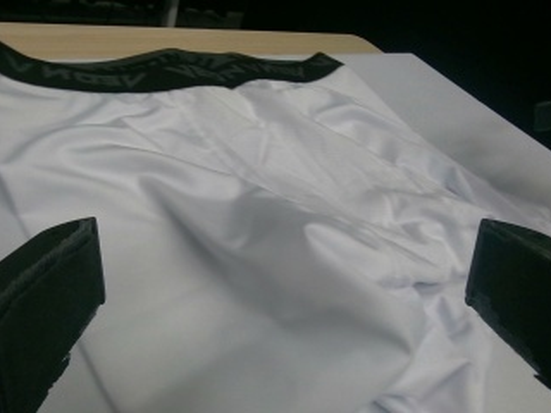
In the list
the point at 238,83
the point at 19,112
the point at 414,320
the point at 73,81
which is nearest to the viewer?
the point at 414,320

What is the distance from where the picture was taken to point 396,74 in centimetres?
49.8

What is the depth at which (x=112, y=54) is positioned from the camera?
0.331 m

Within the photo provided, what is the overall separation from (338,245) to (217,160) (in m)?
0.111

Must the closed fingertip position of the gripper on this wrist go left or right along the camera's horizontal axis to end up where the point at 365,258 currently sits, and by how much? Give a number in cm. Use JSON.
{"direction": "right", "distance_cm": 3.9}

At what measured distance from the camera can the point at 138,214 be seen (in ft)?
0.641

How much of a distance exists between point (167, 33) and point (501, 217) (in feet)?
1.231

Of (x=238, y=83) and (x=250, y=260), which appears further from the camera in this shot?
(x=238, y=83)

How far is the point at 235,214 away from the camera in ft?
0.719

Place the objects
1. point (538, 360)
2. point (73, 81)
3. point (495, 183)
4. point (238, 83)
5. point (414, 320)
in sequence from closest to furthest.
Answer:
point (538, 360) < point (414, 320) < point (73, 81) < point (238, 83) < point (495, 183)

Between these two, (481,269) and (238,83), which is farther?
(238,83)

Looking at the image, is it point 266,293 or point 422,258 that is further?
point 422,258

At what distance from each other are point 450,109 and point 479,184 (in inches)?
6.13

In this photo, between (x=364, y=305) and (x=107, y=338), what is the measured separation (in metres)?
0.111

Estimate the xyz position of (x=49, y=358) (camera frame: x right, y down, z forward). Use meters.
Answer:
(-0.040, 0.027, 0.063)

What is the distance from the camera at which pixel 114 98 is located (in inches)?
9.60

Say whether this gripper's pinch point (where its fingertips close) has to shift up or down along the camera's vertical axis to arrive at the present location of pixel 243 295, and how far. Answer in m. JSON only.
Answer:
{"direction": "down", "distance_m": 0.037}

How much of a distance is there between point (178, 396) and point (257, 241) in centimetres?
8.6

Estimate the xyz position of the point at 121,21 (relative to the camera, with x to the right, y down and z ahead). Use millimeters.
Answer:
(-708, -850, 1666)

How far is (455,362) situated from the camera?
0.187 meters

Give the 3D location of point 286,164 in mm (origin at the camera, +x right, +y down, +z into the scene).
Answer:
(8, -30, 273)

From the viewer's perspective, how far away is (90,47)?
12.85 inches

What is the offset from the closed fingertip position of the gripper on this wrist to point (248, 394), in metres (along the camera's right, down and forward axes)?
(-0.013, 0.071, 0.040)

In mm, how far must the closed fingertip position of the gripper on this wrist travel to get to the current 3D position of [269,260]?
89

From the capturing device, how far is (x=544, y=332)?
2.86 inches

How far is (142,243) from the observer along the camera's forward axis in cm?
18.4

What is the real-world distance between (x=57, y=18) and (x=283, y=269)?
1808 mm
